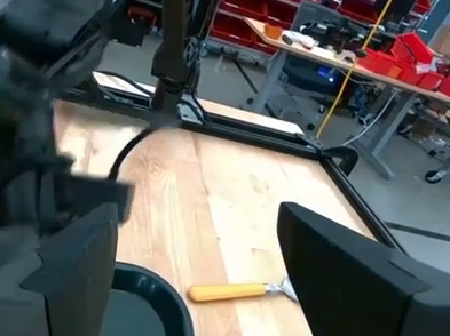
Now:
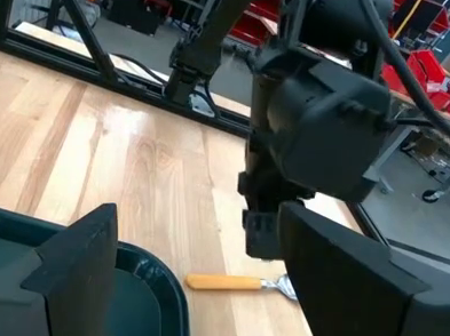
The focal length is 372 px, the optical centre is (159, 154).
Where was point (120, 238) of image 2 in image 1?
[118, 257]
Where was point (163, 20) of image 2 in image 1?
[148, 30]
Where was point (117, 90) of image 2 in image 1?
[103, 108]
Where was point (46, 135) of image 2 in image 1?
hidden
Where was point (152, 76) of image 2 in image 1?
[139, 88]
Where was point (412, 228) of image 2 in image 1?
[418, 210]
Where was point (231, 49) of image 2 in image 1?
[219, 52]
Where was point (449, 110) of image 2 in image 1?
[441, 89]
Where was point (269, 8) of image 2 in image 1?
[252, 8]
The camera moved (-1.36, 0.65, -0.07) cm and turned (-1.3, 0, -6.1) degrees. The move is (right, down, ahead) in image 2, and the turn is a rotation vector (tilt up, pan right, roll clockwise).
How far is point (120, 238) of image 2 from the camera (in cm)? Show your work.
In image 1: (118, 257)
Lens distortion: small
Corrected for the turn = (118, 257) rotated by (1.3, 0, 6.1) degrees = (108, 243)
Parallax in x = 108 − 120 = -12 px
Pixels from centre = 108 − 159 = -51 px
Depth = (focal length × move right − pixels from centre × move ahead) ÷ parallax = (372 × (-1.36) − (-51) × (-0.07)) ÷ (-12) = (-505.92 − 3.57) ÷ (-12) = -509.49 ÷ (-12) = 42.5 cm
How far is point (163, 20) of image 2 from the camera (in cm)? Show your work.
In image 1: (148, 30)
Lens distortion: small
Corrected for the turn = (148, 30) rotated by (1.3, 0, 6.1) degrees = (162, 20)
Parallax in x = 162 − 163 = -1 px, too small to triangulate
Depth by eye ≈ 373.3 cm
